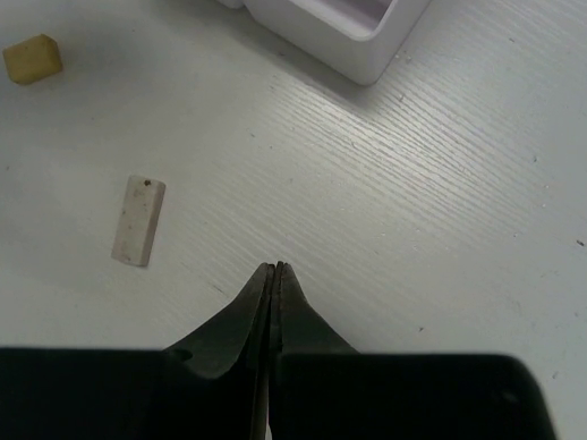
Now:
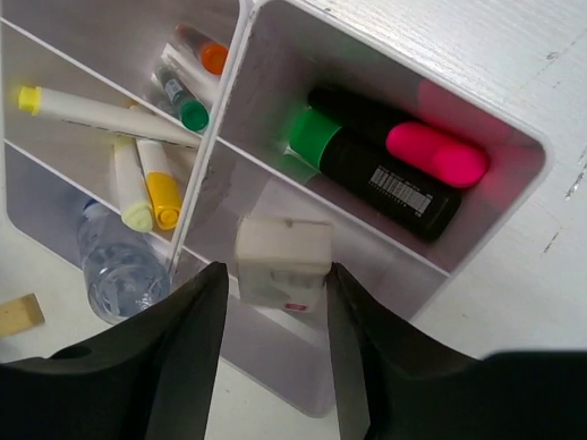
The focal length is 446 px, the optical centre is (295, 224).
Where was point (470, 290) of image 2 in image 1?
[519, 11]
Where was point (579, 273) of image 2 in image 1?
out of view
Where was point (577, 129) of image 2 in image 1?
out of view
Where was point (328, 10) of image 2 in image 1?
out of view
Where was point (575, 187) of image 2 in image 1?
out of view
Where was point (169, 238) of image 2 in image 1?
out of view
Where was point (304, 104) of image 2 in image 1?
out of view
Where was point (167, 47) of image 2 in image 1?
out of view
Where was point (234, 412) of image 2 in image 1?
[257, 157]
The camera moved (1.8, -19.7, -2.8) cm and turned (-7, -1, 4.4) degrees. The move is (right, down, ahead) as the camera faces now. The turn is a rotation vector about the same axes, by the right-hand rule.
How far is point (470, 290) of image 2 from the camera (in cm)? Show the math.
In image 1: (519, 11)
Lens distortion: small
Corrected for the turn = (519, 11) rotated by (7, 1, -4.4) degrees = (525, -82)
Disparity in y = -82 - 290 = -372 px
Pixels from centre = -82 - 224 = -306 px
Depth = (focal length * move down - pixels from centre * move ahead) / disparity = (446 * (-19.7) - (-306) * (-2.8)) / (-372) = (-8786.2 - 856.8) / (-372) = -9643 / (-372) = 25.9 cm
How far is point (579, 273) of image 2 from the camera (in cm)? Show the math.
In image 1: out of view, so can't triangulate
Depth ~ 24.5 cm
